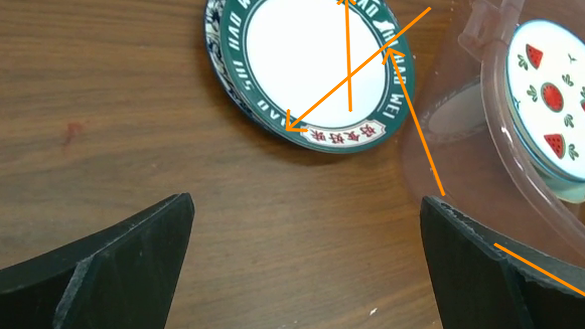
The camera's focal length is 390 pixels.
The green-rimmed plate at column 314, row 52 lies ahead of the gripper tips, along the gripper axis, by 9.7 in.
